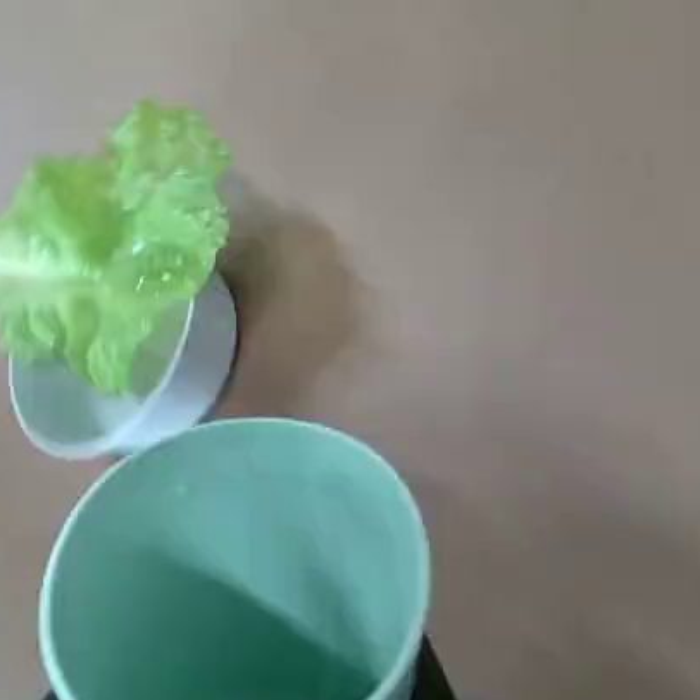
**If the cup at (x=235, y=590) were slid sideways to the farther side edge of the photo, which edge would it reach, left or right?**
right

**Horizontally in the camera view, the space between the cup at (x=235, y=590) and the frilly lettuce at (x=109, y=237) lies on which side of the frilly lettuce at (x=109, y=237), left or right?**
right

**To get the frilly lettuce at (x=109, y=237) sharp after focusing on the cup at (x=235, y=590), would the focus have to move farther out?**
yes

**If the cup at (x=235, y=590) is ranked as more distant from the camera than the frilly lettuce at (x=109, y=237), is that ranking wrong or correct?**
wrong

